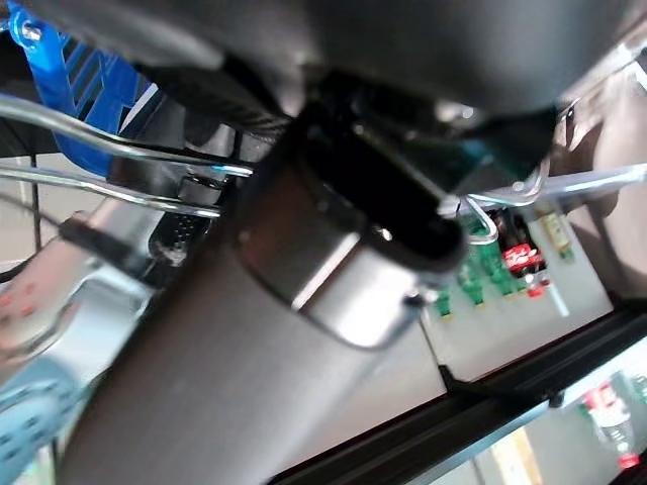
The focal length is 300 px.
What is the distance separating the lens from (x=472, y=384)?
714 mm

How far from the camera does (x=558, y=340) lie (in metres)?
0.94

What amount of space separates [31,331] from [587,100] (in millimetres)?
1788

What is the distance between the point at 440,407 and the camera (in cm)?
66.3

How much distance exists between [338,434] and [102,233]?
26.05 inches

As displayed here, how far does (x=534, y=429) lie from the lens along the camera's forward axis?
2.721 ft

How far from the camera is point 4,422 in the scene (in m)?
0.13

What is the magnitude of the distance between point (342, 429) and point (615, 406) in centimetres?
60.6

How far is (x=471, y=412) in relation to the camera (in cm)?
60.0

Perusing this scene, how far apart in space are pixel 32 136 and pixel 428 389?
1.05 metres

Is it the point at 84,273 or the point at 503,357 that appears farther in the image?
the point at 503,357

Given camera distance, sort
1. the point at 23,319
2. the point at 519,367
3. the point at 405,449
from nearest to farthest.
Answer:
1. the point at 23,319
2. the point at 405,449
3. the point at 519,367

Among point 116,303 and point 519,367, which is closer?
point 116,303

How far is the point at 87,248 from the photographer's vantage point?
153 mm

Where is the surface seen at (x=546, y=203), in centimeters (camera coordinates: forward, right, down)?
(87.0, 62.7, -16.6)

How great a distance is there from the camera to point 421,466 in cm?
47.6

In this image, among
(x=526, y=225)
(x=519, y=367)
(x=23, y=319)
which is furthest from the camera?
(x=526, y=225)

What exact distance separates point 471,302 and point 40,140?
1.14m

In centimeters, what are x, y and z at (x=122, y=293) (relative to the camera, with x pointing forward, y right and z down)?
(16.5, -11.0, 1.7)

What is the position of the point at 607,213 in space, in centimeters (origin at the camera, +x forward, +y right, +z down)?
(126.5, 117.1, -20.2)

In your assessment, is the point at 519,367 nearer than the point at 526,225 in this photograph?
Yes

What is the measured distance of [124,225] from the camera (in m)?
0.16

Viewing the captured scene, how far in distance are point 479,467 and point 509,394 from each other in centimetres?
25.4
